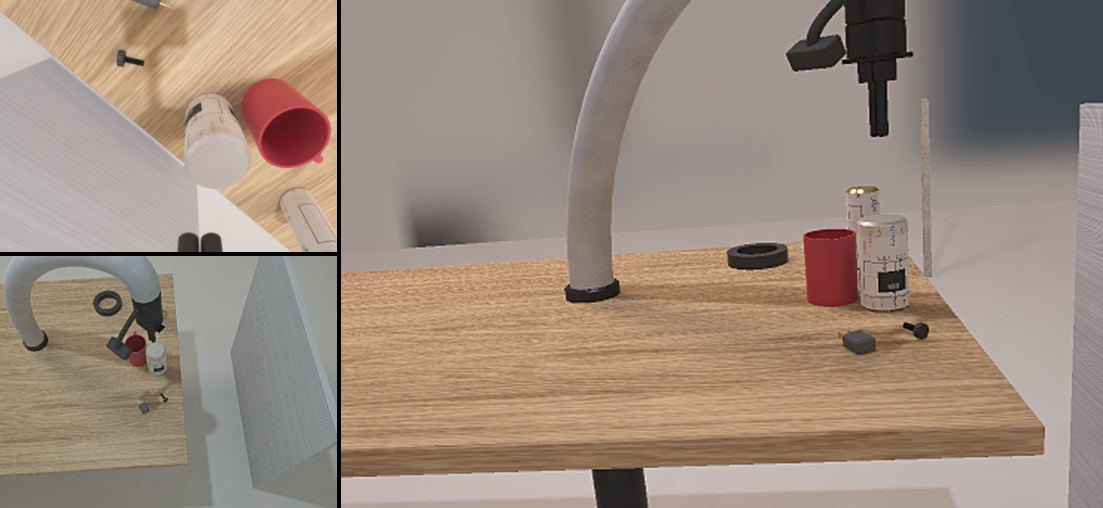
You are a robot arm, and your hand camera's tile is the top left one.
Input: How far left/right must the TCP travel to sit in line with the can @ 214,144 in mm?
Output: right: 16
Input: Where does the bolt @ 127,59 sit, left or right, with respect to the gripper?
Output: left
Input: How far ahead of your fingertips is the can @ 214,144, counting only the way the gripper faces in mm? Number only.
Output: 111
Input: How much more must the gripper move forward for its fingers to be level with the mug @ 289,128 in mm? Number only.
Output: 211
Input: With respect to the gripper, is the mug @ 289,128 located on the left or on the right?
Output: right
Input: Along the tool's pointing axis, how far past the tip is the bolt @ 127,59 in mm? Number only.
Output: 217
